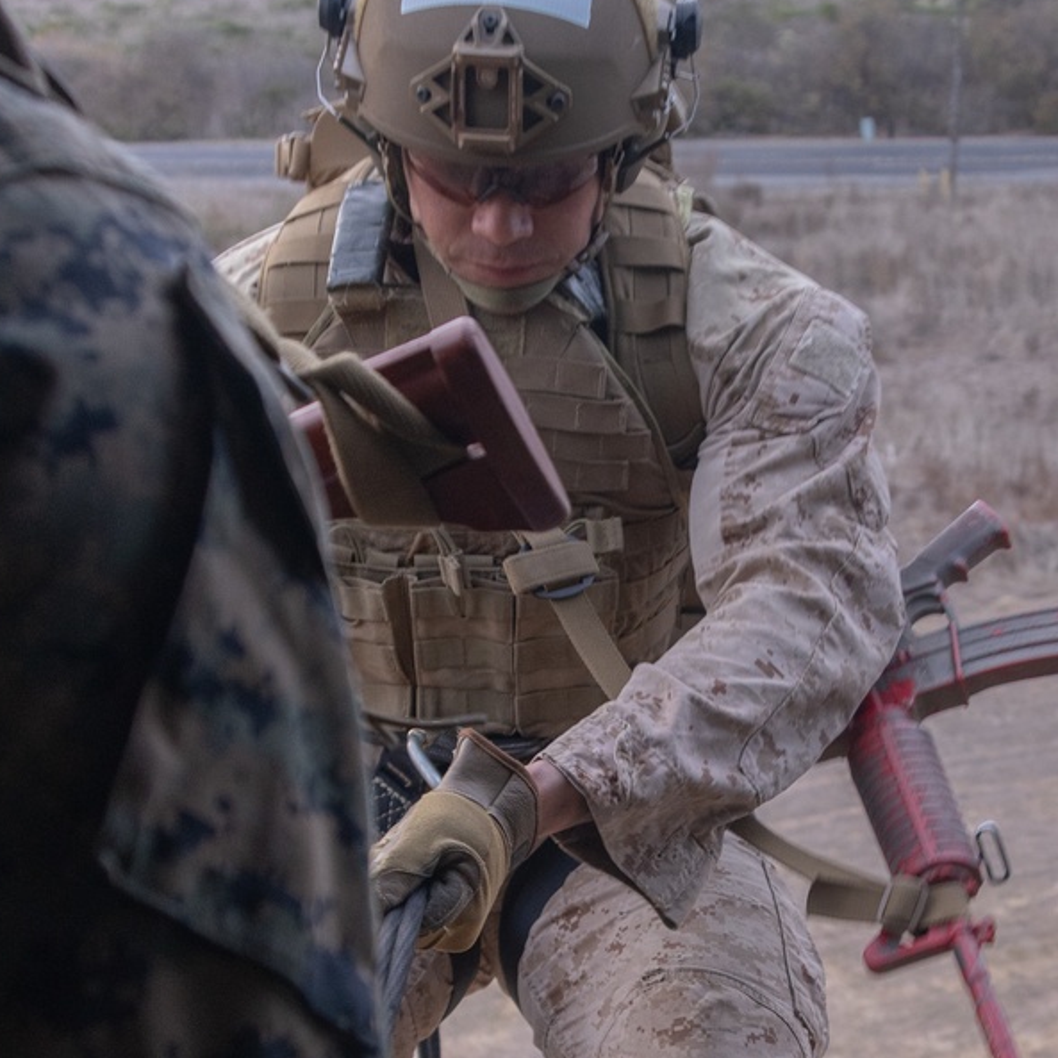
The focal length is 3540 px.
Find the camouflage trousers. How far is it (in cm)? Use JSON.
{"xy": [659, 996], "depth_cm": 230.6}
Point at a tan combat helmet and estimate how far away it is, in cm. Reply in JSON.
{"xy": [509, 31], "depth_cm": 241.2}
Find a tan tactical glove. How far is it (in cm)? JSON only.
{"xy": [461, 844], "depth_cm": 213.8}
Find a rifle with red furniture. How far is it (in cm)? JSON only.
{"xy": [921, 773], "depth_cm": 238.0}
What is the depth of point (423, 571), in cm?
252.3
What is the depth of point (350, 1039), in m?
1.254
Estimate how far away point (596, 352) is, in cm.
246.9
